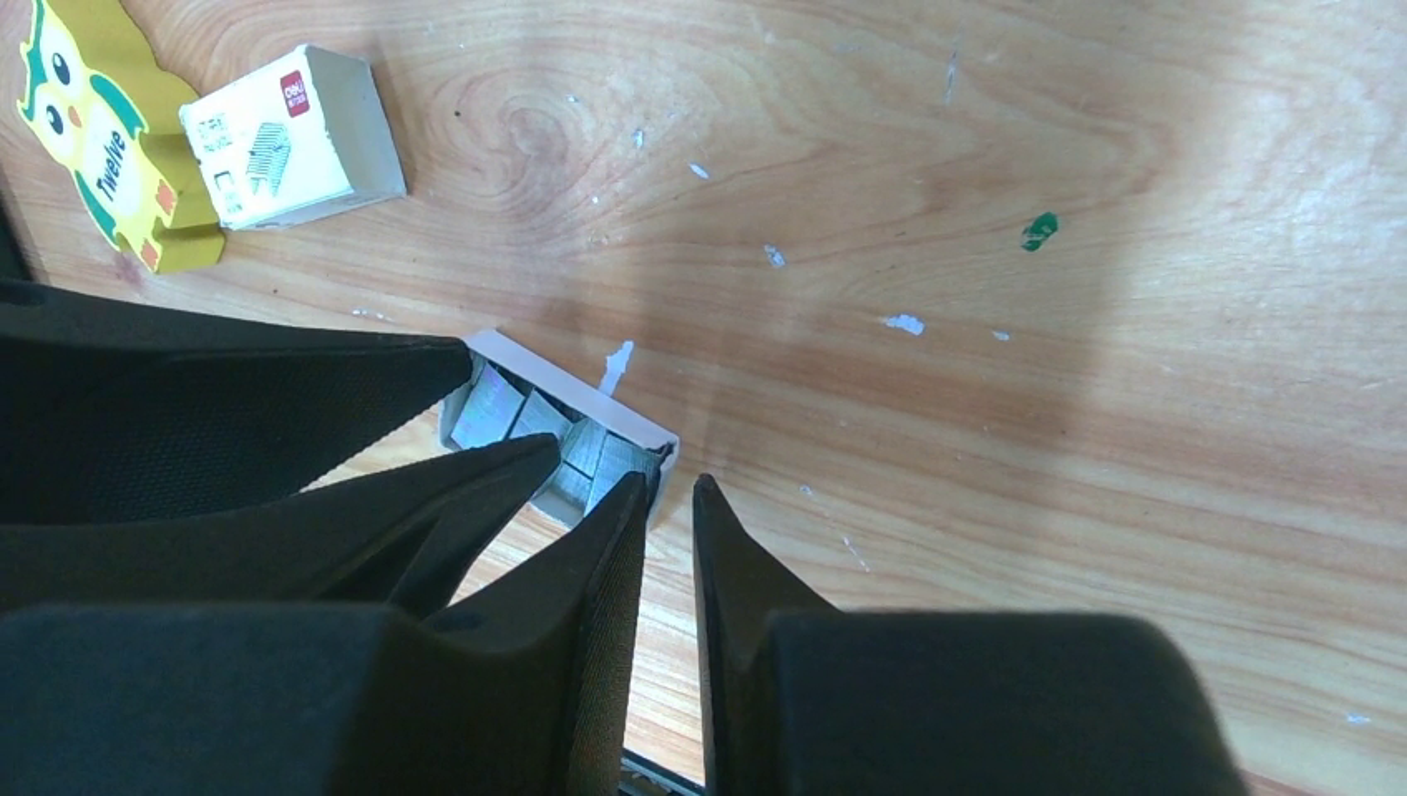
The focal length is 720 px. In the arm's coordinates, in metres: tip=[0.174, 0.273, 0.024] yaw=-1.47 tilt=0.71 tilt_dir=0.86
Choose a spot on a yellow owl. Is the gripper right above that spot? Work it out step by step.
Yellow owl: at (100, 108)
Spot straight below the gripper: (678, 480)
Error right in the picture ~ -0.173 m
Error up in the picture ~ 0.074 m
Picture right, in the arm's axes = (cos(yaw), sin(yaw)) = (cos(-1.47), sin(-1.47)) = (0.101, -0.995)
Picture up, in the arm's axes = (-sin(yaw), cos(yaw)) = (0.995, 0.101)
Move = error right * picture right + error up * picture up = -0.173 * (0.101, -0.995) + 0.074 * (0.995, 0.101) = (0.056, 0.180) m
Goal = tip + move = (0.174, 0.273) + (0.056, 0.180) = (0.230, 0.453) m
Distance to move = sqrt(0.056**2 + 0.180**2) = 0.189 m
Lined up (within 0.02 m)? 0.189 >= 0.02, so no
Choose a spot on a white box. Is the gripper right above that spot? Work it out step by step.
White box: at (286, 131)
Spot straight below the gripper: (678, 480)
Error right in the picture ~ -0.096 m
Error up in the picture ~ 0.069 m
Picture right, in the arm's axes = (cos(yaw), sin(yaw)) = (cos(-1.47), sin(-1.47)) = (0.101, -0.995)
Picture up, in the arm's axes = (-sin(yaw), cos(yaw)) = (0.995, 0.101)
Move = error right * picture right + error up * picture up = -0.096 * (0.101, -0.995) + 0.069 * (0.995, 0.101) = (0.059, 0.102) m
Goal = tip + move = (0.174, 0.273) + (0.059, 0.102) = (0.233, 0.375) m
Distance to move = sqrt(0.059**2 + 0.102**2) = 0.118 m
Lined up (within 0.02 m)? 0.118 >= 0.02, so no
